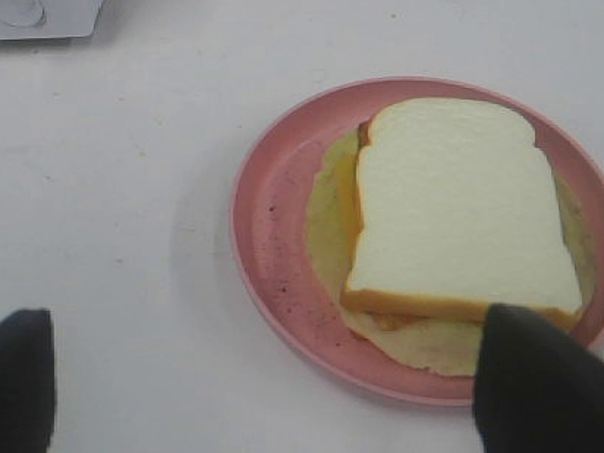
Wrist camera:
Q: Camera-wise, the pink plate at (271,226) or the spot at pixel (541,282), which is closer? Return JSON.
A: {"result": "spot at pixel (541,282)"}
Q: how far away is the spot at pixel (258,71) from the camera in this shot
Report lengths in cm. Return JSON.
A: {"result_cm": 50.8}
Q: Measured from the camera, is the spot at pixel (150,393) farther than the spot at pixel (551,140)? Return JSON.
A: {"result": false}
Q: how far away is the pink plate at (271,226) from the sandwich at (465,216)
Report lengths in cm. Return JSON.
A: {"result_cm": 11.1}
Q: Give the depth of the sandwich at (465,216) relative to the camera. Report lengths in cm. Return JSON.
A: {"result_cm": 36.8}
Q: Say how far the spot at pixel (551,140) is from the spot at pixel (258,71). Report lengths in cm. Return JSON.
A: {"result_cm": 20.0}
